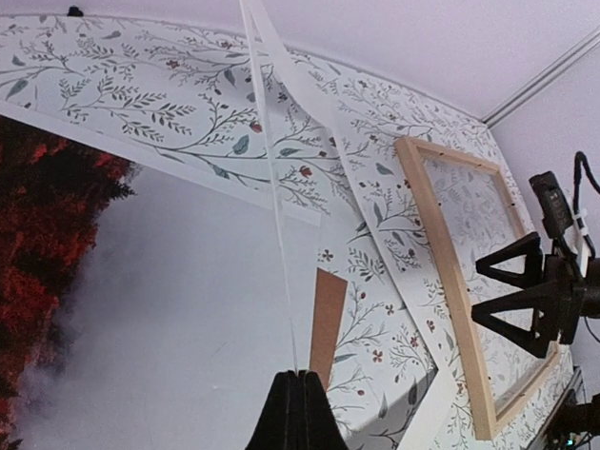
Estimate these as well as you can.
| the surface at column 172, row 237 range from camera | 251 millimetres |
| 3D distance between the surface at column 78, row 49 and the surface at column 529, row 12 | 771 millimetres |
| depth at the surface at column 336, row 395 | 263 millimetres |
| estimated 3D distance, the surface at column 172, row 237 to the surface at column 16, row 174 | 151 millimetres |
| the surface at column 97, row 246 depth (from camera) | 215 millimetres |
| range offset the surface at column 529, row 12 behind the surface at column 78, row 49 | 175 millimetres |
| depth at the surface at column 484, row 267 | 315 millimetres |
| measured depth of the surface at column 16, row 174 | 195 millimetres |
